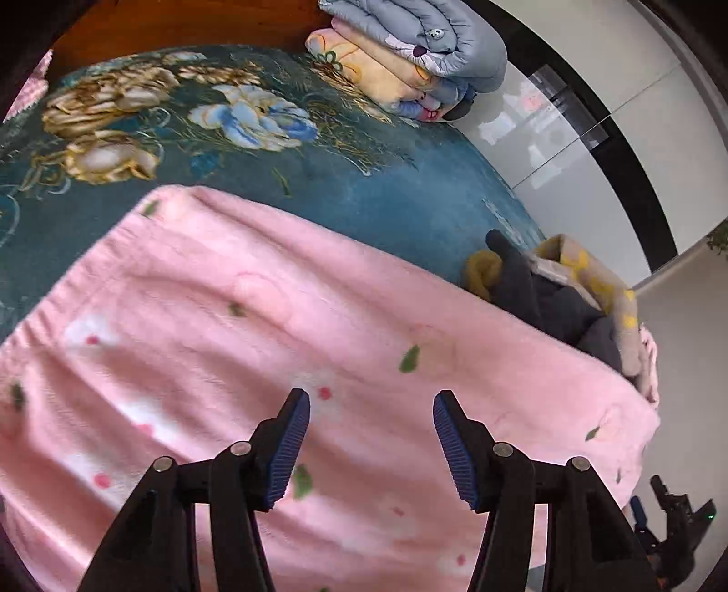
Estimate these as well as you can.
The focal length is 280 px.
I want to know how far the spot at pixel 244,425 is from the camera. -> 11.6 centimeters
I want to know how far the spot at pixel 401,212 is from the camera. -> 36.0 centimeters
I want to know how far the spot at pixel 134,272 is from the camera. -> 11.9 centimeters
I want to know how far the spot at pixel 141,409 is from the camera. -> 9.2 centimeters
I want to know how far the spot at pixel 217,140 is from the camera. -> 22.7 centimeters
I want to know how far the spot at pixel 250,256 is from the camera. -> 15.1 centimeters
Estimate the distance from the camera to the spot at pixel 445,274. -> 35.2 centimeters
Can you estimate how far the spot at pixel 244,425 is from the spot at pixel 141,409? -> 5.3 centimeters
